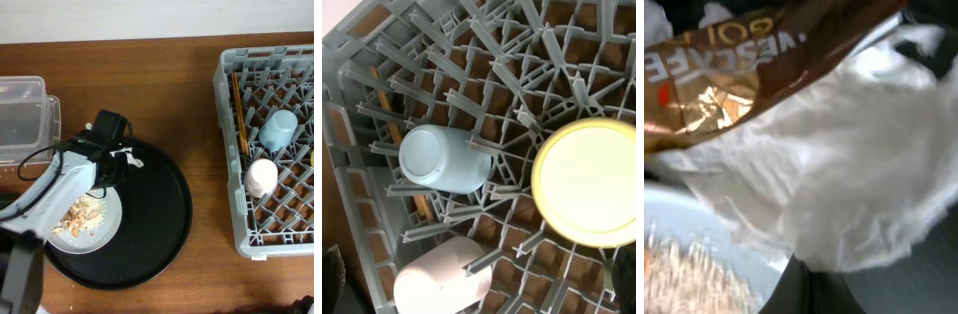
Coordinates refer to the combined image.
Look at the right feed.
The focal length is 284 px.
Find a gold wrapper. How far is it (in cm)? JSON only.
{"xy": [701, 84], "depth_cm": 12.1}
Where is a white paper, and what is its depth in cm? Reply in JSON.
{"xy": [884, 174], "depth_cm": 13.4}
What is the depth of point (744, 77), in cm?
12.3
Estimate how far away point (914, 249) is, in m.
0.151
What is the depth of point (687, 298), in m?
0.147
